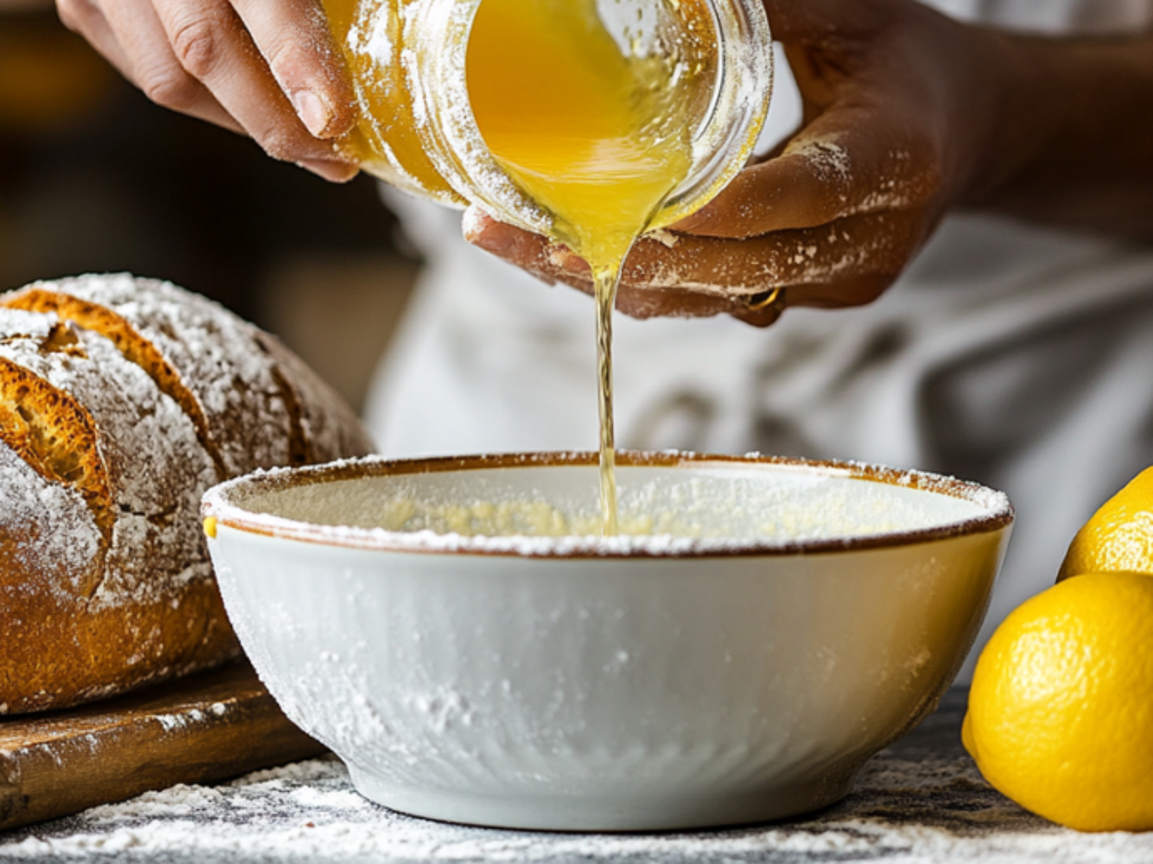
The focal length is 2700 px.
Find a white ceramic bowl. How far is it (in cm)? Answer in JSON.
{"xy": [609, 625], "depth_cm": 61.4}
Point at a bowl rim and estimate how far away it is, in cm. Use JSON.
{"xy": [577, 547], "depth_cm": 60.9}
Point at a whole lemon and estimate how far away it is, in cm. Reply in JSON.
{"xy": [1117, 704], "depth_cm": 61.4}
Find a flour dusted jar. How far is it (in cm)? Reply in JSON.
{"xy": [538, 47], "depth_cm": 74.3}
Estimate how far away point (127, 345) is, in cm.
79.1
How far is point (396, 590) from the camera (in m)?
0.619
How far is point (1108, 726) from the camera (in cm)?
61.5
